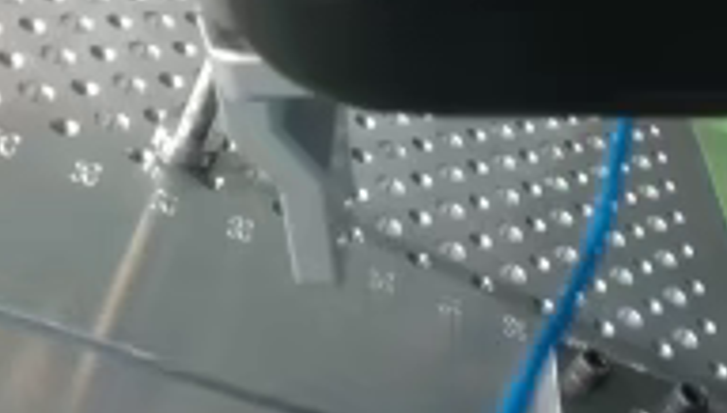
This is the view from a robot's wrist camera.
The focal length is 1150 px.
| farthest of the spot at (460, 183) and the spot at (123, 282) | spot at (460, 183) |
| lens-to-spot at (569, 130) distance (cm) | 42.3 |
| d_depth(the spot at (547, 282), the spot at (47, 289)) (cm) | 8.2 |
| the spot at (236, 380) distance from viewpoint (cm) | 25.9 |
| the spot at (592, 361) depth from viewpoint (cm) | 30.5 |
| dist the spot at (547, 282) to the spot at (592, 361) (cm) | 4.0 |
